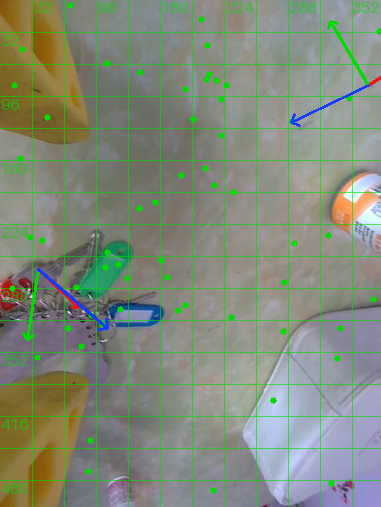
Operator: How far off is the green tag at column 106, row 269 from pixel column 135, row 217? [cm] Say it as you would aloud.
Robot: four centimetres
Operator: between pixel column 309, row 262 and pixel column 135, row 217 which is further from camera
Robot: pixel column 309, row 262
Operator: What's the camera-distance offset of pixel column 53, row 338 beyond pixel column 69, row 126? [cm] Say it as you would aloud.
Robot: fifteen centimetres
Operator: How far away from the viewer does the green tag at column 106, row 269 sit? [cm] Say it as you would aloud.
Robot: twenty-two centimetres
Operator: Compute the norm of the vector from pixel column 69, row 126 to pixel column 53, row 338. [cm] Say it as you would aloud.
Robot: nineteen centimetres
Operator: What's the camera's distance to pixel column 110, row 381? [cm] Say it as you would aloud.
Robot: twenty-nine centimetres
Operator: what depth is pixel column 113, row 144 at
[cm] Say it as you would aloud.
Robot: eighteen centimetres
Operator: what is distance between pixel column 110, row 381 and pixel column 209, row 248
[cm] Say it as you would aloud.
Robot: sixteen centimetres
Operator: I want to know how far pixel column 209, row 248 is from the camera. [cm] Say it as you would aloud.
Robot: twenty-five centimetres
